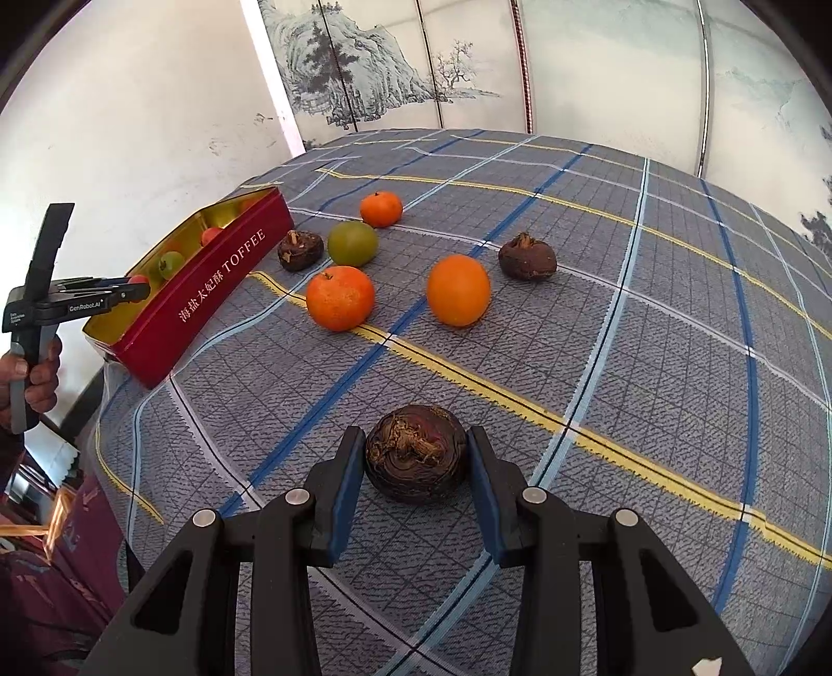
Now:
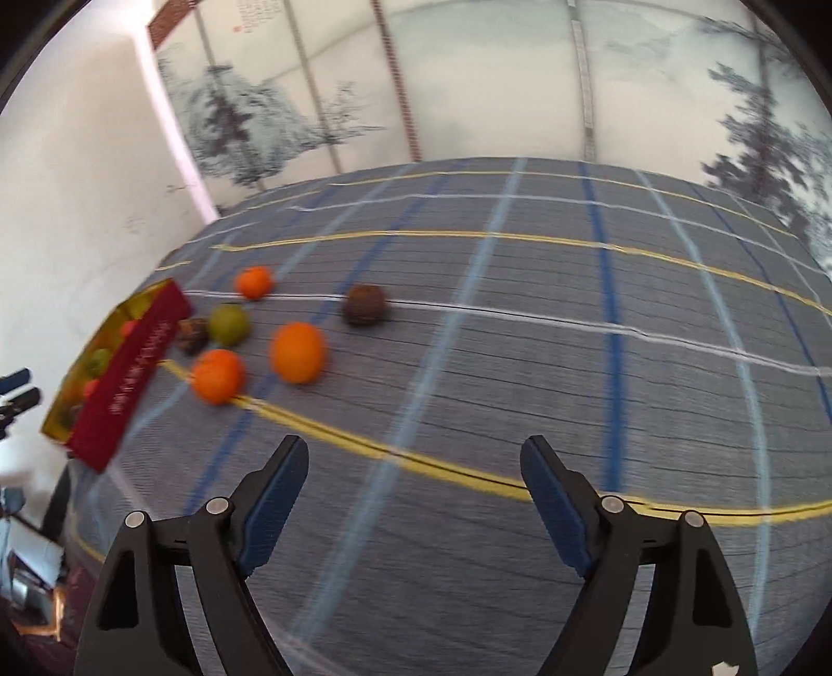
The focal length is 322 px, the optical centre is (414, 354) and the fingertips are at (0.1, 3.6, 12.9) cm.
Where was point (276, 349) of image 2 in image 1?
[429, 281]
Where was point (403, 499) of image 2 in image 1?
[580, 482]
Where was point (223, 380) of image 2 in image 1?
[353, 301]
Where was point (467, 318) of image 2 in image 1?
[631, 302]
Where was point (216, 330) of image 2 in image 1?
[338, 247]
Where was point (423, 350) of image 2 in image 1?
[592, 322]
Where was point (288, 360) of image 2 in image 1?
[448, 295]
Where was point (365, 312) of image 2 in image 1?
[538, 266]
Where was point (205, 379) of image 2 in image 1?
[324, 297]
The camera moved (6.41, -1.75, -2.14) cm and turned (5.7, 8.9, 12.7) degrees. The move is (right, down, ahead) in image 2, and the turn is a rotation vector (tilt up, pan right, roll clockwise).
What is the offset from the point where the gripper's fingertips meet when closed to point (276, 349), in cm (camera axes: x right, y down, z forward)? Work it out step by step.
Match in image 1: (429, 281)
Lens distortion: too large to triangulate
Estimated depth ≈ 18.3 cm
Right of the camera ≈ -8.4 cm
Down from the camera ≈ -0.3 cm
Offset = (right, down, depth) - fingertips = (-8.4, -0.3, 18.3) - (0.1, 3.6, 12.9) = (-8.5, -3.9, 5.4) cm
Would closing now pinch that exact spot? no
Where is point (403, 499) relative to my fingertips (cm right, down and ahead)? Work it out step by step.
Match in image 1: (580, 482)
Lens distortion: too large to triangulate
Estimated depth ≈ 13.4 cm
Right of the camera ≈ -0.5 cm
Down from the camera ≈ 6.5 cm
Offset = (right, down, depth) - fingertips = (-0.5, 6.5, 13.4) - (0.1, 3.6, 12.9) = (-0.6, 2.9, 0.5) cm
Would closing now pinch that exact spot? no
